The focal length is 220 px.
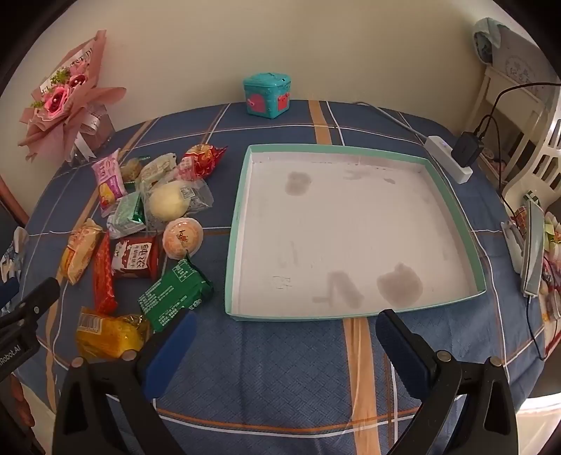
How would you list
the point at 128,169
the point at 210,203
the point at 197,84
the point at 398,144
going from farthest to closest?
the point at 197,84
the point at 398,144
the point at 128,169
the point at 210,203

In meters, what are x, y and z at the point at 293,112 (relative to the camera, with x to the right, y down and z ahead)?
(0.019, -0.282, 0.388)

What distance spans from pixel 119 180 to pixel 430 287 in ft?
1.494

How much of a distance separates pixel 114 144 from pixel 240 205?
477mm

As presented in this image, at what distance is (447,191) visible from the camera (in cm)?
24.2

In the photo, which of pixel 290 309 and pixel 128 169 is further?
pixel 128 169

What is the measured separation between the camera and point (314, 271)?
213mm

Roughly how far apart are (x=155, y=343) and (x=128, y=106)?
64.3cm

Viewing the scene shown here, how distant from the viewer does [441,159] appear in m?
0.316

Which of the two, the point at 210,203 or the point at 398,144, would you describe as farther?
the point at 398,144

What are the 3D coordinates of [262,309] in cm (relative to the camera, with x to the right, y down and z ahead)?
(-2.0, 5.9, 19.4)

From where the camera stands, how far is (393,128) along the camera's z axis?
37.1 centimetres

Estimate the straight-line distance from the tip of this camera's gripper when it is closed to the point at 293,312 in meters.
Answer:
0.069

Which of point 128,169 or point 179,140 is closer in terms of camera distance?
point 128,169

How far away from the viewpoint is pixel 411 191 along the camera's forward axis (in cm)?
27.4

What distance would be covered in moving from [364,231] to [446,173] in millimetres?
259

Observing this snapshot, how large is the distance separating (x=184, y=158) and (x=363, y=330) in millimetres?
300

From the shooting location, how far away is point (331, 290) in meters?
0.203

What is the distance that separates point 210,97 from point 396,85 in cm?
46.3

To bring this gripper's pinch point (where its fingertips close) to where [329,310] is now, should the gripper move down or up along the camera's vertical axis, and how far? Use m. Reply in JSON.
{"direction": "down", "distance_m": 0.024}

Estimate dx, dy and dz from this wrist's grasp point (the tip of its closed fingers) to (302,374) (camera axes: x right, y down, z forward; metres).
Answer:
(0.015, 0.075, 0.035)

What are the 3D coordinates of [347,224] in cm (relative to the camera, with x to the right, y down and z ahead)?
(7.4, -2.6, 24.2)

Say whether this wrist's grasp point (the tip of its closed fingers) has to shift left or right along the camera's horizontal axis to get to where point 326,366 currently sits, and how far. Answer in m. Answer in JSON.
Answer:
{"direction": "right", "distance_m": 0.036}

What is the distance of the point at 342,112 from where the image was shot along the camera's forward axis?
1.289 feet

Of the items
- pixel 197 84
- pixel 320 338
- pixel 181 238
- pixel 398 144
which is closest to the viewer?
pixel 320 338

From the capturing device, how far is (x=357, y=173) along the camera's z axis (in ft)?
0.942

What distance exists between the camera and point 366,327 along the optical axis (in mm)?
185
